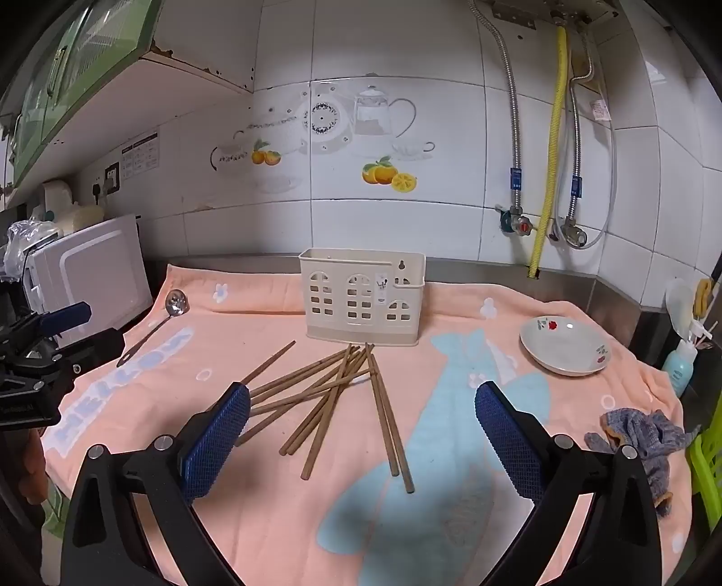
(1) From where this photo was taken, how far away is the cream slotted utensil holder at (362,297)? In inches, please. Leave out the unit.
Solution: 16.6
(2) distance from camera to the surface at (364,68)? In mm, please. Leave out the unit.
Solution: 375
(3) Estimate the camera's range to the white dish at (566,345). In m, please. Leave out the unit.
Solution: 0.406
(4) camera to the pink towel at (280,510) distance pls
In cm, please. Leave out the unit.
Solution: 19.7
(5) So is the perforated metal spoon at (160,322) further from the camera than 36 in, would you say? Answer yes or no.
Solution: no
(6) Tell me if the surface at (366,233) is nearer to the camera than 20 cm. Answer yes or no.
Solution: no
